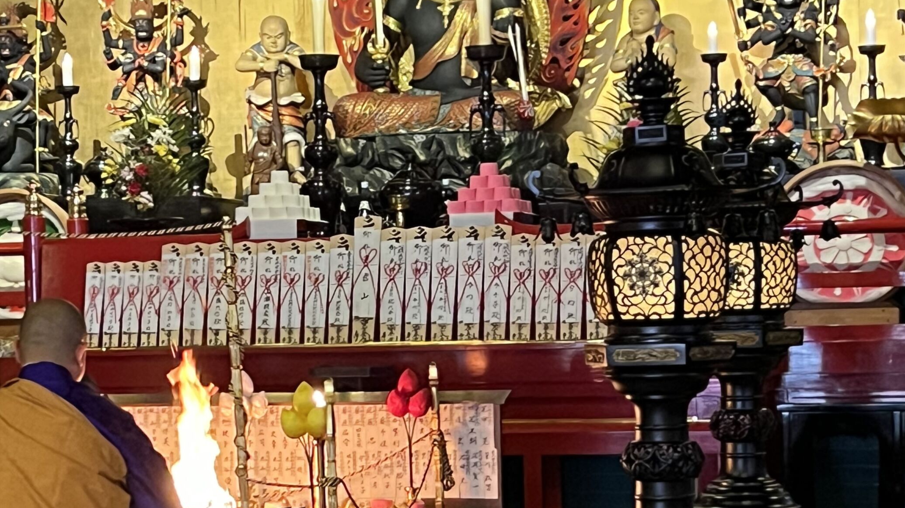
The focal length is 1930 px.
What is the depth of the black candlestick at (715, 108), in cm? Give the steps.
Edge pixels: (714, 52), (714, 155)
Actual size: about 31.2 cm
Size in the image = 155 - 52 = 103 px
Distance = focal length * actual size / size in the image = 1930 * 31.2 / 103 = 584.6 cm
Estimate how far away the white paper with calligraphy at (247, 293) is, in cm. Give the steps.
Edge pixels: (245, 242), (245, 345)
Actual size: about 36.4 cm
Size in the image = 345 - 242 = 103 px
Distance = focal length * actual size / size in the image = 1930 * 36.4 / 103 = 682.1 cm
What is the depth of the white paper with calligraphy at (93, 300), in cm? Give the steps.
Edge pixels: (95, 262), (92, 347)
Actual size: about 31.0 cm
Size in the image = sqrt((95 - 92)^2 + (347 - 262)^2) = 85 px
Distance = focal length * actual size / size in the image = 1930 * 31.0 / 85 = 703.9 cm
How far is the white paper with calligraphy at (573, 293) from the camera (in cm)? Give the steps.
Edge pixels: (570, 234), (568, 340)
Actual size: about 35.3 cm
Size in the image = sqrt((570 - 568)^2 + (340 - 234)^2) = 106 px
Distance = focal length * actual size / size in the image = 1930 * 35.3 / 106 = 642.7 cm
